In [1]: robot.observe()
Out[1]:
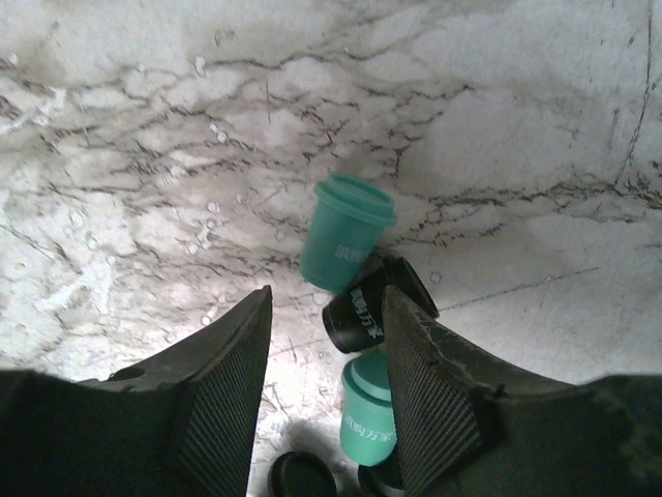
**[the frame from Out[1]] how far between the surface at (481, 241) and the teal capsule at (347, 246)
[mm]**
approx. 68 mm

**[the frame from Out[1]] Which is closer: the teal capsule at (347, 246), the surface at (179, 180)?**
the teal capsule at (347, 246)

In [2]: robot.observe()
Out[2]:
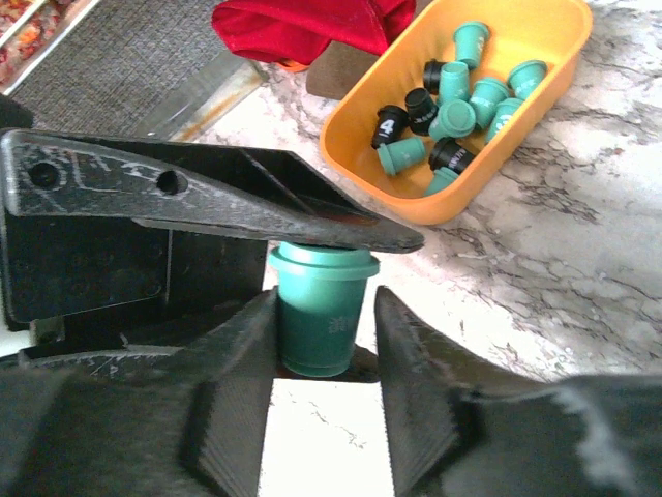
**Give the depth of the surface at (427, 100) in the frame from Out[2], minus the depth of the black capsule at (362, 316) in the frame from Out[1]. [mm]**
224 mm

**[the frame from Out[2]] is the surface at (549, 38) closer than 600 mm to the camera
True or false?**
true

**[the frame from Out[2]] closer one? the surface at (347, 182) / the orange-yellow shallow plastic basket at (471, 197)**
the orange-yellow shallow plastic basket at (471, 197)

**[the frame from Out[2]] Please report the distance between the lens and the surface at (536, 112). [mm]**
approx. 350 mm

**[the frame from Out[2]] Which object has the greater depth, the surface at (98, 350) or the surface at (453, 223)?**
the surface at (453, 223)

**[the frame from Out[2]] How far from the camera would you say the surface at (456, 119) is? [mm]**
approx. 374 mm

